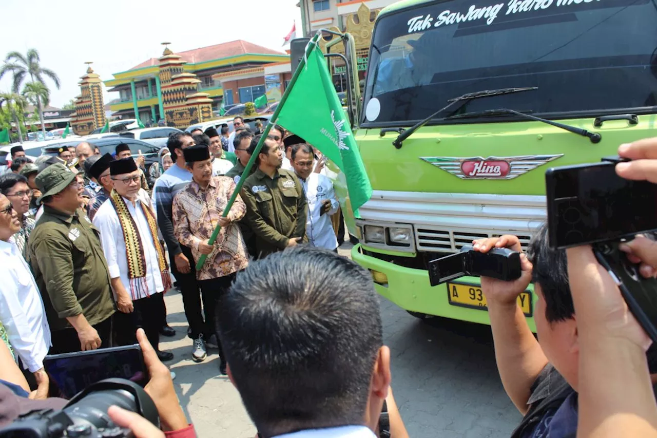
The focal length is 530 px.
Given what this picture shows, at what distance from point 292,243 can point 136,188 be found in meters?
1.26

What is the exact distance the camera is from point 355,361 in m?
1.01

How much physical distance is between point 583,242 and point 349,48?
11.9 feet

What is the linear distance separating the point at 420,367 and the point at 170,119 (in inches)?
1292

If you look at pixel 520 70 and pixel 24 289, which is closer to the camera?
pixel 24 289

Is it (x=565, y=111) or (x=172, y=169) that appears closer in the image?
(x=565, y=111)

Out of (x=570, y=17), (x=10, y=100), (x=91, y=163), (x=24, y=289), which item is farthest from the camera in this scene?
(x=10, y=100)

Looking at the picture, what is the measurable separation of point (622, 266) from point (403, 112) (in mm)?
3041

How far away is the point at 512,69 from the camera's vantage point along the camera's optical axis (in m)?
3.43

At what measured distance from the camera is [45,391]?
8.50ft

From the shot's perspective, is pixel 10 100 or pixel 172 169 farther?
pixel 10 100

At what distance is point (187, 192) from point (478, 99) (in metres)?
2.24

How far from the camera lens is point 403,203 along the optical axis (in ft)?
11.6

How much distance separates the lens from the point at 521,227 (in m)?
3.07

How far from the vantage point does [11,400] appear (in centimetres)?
112

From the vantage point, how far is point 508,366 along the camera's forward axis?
5.30 ft

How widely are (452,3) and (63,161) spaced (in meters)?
5.52

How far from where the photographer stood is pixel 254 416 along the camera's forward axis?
1.00 m

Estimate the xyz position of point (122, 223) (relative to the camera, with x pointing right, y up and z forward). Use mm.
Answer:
(-1489, -33, 3832)

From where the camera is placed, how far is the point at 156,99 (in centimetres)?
5053

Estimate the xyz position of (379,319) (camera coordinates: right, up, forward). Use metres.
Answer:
(0.11, -0.21, 1.09)

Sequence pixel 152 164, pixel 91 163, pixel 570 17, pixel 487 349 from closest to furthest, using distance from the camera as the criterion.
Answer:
1. pixel 570 17
2. pixel 487 349
3. pixel 91 163
4. pixel 152 164

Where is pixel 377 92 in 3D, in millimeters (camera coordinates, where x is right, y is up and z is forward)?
(379, 992, 4148)
